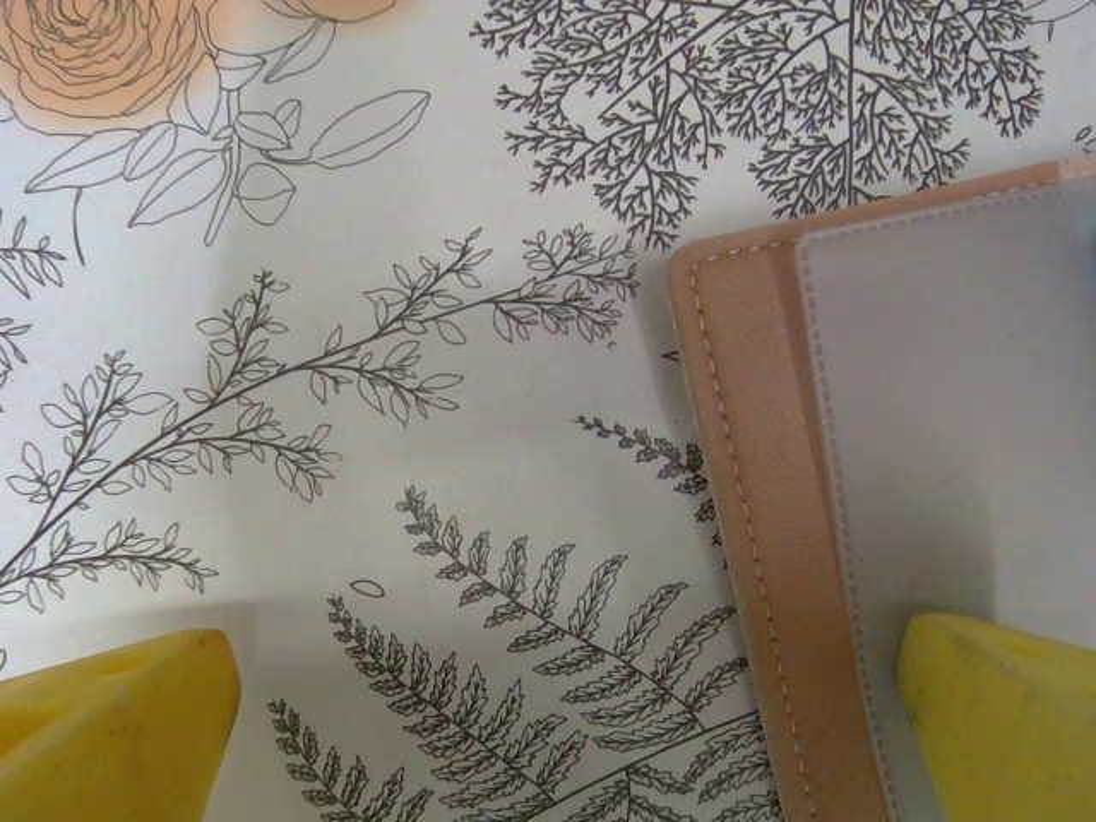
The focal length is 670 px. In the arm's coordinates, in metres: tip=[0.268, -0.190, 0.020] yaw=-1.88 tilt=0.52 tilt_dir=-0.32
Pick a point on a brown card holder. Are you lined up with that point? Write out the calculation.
Brown card holder: pixel (737, 295)
Going straight down, the gripper lands at: (566, 644)
Error right in the picture ≈ 0.026 m
Error up in the picture ≈ 0.051 m
Picture right, in the arm's axes = (cos(yaw), sin(yaw)) = (cos(-1.88), sin(-1.88)) = (-0.304, -0.953)
Picture up, in the arm's axes = (-sin(yaw), cos(yaw)) = (0.953, -0.304)
Move = error right · picture right + error up · picture up = 0.026 · (-0.304, -0.953) + 0.051 · (0.953, -0.304) = (0.041, -0.040) m
Goal = tip + move = (0.268, -0.190) + (0.041, -0.040) = (0.309, -0.230) m
Length of the move = √(0.041² + (-0.040)²) = 0.057 m
Lined up (within 0.02 m)? 0.057 ≥ 0.02, so no
